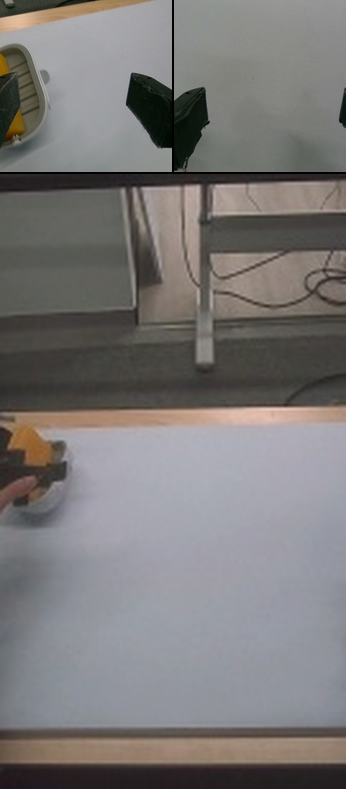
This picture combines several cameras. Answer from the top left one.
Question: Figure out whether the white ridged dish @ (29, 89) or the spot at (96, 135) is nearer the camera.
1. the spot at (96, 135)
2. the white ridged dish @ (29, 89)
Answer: 2. the white ridged dish @ (29, 89)

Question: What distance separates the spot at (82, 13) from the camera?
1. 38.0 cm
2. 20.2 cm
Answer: 1. 38.0 cm

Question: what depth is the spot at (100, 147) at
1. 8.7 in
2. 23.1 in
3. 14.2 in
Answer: 1. 8.7 in

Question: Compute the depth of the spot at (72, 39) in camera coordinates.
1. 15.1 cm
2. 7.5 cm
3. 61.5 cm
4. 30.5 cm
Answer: 4. 30.5 cm

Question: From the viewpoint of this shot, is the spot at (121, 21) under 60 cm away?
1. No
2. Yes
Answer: 2. Yes

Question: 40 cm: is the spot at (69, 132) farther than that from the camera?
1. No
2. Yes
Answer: 1. No

